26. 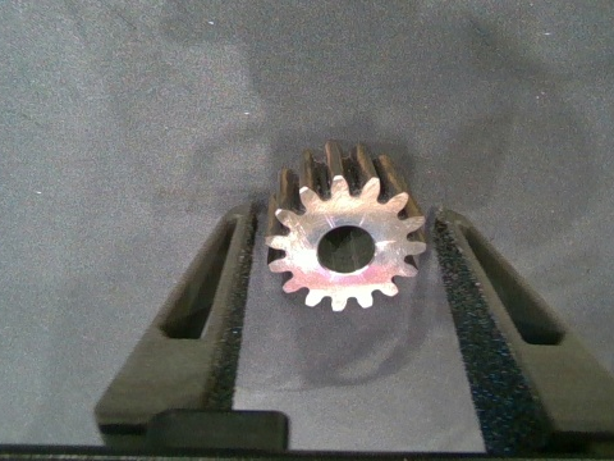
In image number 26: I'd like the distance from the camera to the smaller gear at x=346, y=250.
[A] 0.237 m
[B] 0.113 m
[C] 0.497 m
[B] 0.113 m
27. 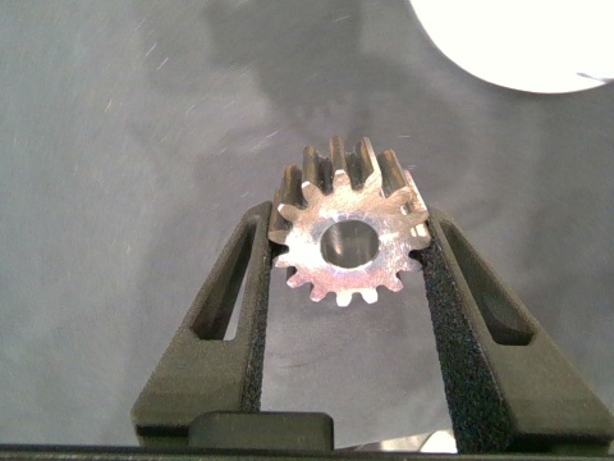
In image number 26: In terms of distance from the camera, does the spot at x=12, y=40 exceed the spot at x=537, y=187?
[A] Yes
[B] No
[B] No
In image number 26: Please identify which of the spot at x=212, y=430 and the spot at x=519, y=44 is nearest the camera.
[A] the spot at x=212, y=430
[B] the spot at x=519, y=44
[A] the spot at x=212, y=430
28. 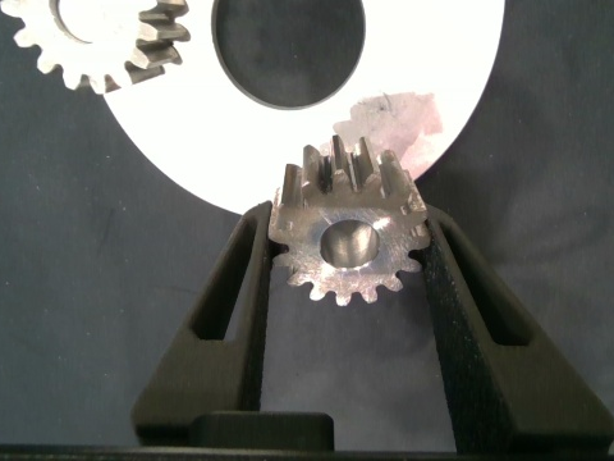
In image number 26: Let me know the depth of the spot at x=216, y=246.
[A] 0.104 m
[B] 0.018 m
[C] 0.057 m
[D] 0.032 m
[A] 0.104 m
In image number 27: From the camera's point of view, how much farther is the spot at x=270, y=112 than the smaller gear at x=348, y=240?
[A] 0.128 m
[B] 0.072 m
[B] 0.072 m
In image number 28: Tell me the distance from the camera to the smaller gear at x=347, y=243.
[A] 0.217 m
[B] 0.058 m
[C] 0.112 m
[C] 0.112 m
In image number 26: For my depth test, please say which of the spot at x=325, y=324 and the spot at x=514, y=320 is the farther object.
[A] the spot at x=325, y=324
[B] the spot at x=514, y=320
[A] the spot at x=325, y=324
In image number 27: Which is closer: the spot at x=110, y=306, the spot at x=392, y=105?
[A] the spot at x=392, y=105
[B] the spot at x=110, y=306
[A] the spot at x=392, y=105
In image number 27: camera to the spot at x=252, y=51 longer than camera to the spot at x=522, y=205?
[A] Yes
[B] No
[B] No
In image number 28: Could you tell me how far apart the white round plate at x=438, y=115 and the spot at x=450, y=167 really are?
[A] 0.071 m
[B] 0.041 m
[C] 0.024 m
[C] 0.024 m
